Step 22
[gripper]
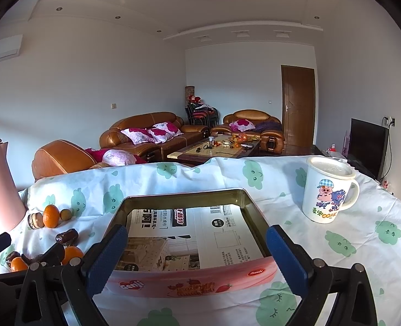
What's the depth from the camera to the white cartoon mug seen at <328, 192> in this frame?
0.7 feet
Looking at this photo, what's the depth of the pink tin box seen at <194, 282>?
0.4 feet
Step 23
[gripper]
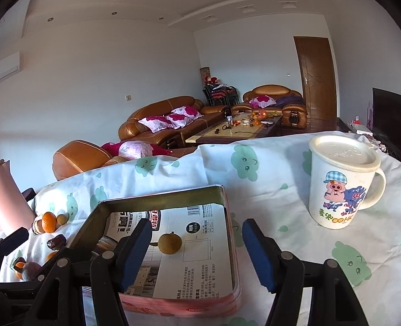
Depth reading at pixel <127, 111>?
8.6 feet
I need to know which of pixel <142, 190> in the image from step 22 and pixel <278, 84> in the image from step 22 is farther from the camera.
pixel <278, 84> in the image from step 22
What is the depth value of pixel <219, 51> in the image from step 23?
12.4 feet
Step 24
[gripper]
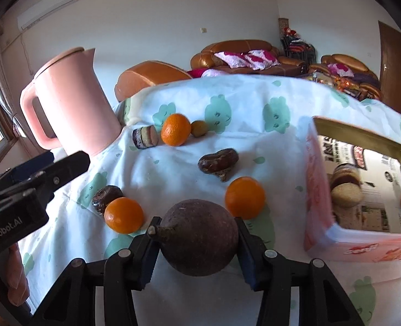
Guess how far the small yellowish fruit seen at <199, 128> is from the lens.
0.8 feet
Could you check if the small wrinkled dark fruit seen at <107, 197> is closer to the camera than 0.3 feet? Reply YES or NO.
NO
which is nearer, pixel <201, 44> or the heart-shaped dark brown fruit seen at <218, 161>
the heart-shaped dark brown fruit seen at <218, 161>
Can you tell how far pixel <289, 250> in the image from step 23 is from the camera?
0.5 feet
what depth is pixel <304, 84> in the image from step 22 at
11.0 feet
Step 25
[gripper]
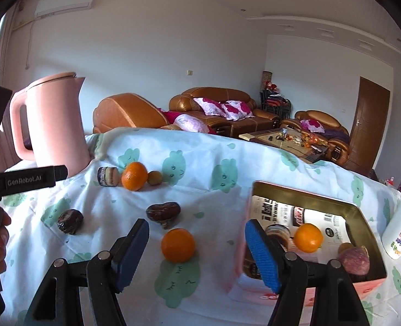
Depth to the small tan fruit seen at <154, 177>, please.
0.9 feet
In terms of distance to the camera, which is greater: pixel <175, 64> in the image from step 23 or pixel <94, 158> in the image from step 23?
pixel <175, 64> in the image from step 23
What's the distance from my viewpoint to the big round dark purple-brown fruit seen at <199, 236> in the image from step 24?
0.3 feet
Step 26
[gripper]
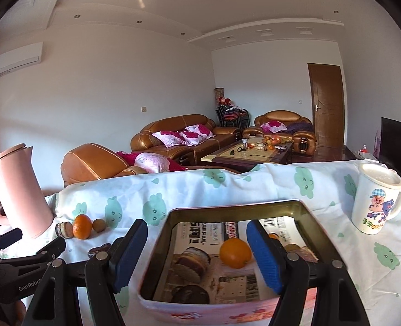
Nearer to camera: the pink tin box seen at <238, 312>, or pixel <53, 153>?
the pink tin box seen at <238, 312>
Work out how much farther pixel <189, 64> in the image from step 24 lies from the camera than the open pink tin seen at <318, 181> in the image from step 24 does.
7.2 feet
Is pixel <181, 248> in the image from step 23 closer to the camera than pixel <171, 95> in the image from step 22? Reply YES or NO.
YES
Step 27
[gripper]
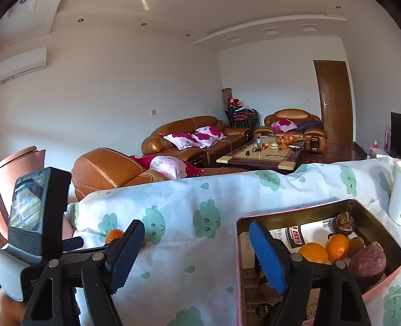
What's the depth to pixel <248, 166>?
4.9 feet
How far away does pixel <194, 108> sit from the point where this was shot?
11.7 feet
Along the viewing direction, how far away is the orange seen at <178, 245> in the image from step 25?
0.5 feet
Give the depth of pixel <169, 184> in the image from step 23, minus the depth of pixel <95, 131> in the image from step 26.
-5.9 feet
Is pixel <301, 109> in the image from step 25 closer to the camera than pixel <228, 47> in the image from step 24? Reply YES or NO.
NO
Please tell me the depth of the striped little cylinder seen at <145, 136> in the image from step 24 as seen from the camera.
0.8 feet
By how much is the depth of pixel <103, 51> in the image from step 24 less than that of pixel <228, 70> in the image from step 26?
8.7 feet
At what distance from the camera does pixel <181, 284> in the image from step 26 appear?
0.5 feet
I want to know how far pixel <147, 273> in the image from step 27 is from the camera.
0.6 feet
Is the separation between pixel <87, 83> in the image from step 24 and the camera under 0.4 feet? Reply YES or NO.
NO
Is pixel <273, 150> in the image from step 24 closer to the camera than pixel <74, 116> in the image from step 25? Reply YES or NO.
YES
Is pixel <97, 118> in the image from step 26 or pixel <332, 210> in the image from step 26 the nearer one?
pixel <332, 210> in the image from step 26
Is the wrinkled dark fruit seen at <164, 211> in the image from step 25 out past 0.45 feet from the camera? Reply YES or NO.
YES
